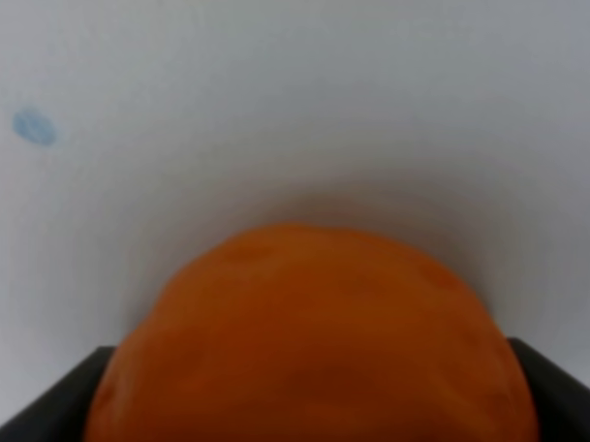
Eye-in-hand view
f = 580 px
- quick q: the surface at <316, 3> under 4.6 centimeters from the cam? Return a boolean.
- False
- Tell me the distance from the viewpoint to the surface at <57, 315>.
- 12.6 centimeters.
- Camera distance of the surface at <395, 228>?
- 12.1 centimeters.
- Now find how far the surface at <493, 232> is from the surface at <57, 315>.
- 9.4 centimeters.
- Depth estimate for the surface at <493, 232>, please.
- 12.1 centimeters.
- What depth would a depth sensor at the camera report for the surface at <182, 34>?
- 10.8 centimeters.
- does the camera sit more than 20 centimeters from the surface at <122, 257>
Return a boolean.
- False
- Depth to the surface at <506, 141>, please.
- 11.5 centimeters.
